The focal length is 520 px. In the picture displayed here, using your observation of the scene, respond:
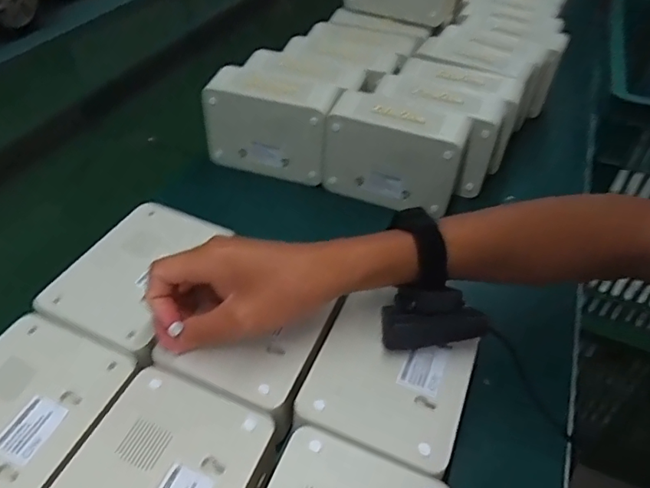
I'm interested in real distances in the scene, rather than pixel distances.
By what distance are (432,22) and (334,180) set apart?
275 mm

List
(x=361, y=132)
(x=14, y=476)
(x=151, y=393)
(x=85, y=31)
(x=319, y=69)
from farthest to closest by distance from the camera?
(x=85, y=31) > (x=319, y=69) > (x=361, y=132) > (x=151, y=393) > (x=14, y=476)

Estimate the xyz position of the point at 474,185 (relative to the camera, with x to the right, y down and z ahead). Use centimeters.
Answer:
(16.4, -6.5, 58.1)

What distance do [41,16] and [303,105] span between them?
0.659m

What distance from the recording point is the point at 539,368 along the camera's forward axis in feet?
1.275

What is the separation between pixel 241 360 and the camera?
368 millimetres

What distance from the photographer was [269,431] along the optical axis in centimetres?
33.3

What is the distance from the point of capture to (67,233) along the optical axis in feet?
2.478

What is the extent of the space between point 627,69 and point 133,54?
42.08 inches

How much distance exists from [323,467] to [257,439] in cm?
4.4

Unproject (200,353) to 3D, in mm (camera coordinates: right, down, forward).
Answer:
(-88, 77, 367)

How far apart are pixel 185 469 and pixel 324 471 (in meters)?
0.083

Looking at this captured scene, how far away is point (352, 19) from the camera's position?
684mm

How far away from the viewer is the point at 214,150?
59.6 centimetres

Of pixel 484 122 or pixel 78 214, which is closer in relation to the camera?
pixel 484 122

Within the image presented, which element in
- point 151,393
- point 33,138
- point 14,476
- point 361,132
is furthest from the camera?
point 33,138

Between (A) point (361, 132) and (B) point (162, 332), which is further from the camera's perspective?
(A) point (361, 132)

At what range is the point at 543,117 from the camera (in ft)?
2.386

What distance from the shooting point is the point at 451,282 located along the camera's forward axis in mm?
392

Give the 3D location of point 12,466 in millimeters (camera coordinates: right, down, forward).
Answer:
(-185, 132, 306)

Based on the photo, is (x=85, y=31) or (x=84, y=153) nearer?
(x=84, y=153)

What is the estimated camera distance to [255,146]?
58.0cm

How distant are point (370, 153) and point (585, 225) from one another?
0.721 ft
